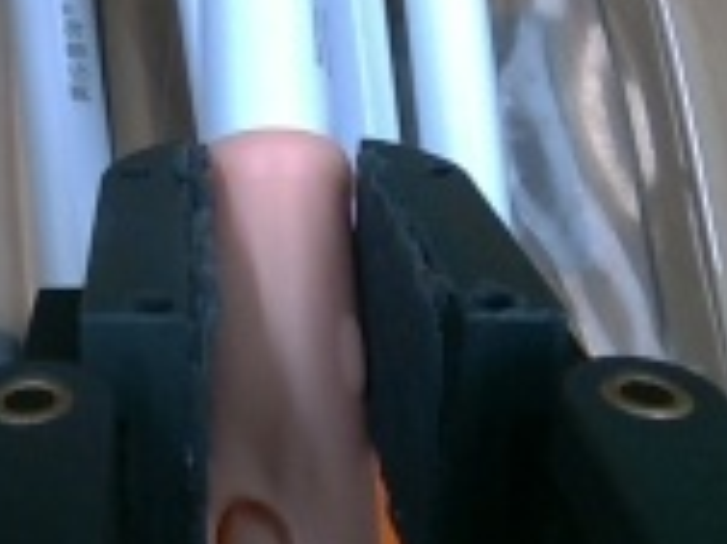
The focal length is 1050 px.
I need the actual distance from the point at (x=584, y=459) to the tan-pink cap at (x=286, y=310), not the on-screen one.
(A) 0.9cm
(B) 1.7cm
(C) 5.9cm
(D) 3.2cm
D
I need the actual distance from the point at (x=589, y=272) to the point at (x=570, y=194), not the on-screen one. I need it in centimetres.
1.5cm
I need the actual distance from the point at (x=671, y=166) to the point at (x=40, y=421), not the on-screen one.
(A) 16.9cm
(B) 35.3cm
A
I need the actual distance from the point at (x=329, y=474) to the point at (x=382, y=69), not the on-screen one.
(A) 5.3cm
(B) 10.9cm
B
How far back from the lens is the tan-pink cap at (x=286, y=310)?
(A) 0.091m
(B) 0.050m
A
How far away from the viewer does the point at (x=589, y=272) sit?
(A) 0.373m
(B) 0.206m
B
